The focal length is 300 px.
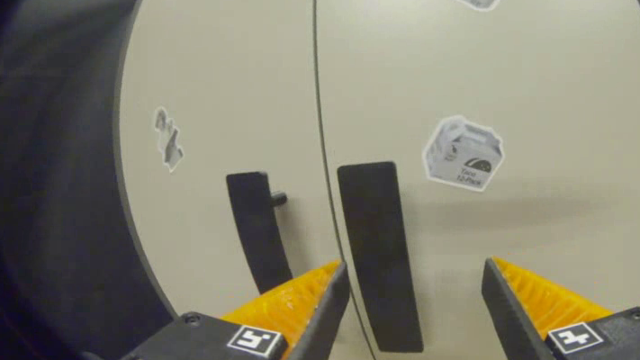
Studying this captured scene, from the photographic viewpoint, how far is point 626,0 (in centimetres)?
7.5

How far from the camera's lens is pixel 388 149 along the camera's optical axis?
0.548 ft

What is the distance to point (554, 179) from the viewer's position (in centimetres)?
13.0

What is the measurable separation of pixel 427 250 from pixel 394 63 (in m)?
0.135

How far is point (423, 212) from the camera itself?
0.542 feet

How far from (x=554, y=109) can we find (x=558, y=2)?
9.1 cm

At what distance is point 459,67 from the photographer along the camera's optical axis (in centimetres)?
14.3

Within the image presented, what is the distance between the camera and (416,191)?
0.540ft

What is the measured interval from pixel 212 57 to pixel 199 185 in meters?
0.116

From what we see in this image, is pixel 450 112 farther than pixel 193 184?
No

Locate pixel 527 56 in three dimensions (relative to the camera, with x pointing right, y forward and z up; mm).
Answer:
(119, 124, 85)

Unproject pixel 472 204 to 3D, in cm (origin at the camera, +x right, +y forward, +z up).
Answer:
(8.9, 15.3, -1.8)

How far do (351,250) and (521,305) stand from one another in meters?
0.090

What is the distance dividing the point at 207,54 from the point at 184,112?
0.056 meters

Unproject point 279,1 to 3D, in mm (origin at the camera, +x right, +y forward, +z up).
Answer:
(-43, 182, 150)

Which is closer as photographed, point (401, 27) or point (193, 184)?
point (401, 27)

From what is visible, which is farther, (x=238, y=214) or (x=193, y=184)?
(x=193, y=184)

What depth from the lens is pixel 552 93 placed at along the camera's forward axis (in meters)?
0.122

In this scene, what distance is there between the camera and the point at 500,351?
162mm

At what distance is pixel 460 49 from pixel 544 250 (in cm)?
15.8

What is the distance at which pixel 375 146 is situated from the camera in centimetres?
17.0
